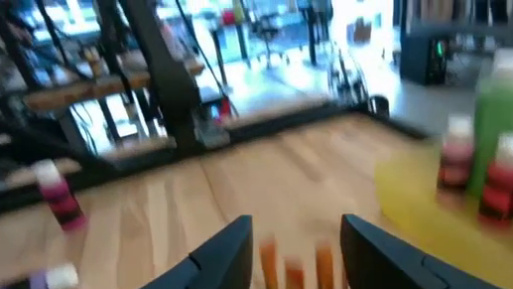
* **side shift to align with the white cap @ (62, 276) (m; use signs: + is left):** 0.243
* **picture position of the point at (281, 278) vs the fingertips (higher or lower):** lower
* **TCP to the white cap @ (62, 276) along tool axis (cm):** 19.4
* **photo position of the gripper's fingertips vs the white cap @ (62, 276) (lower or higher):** higher
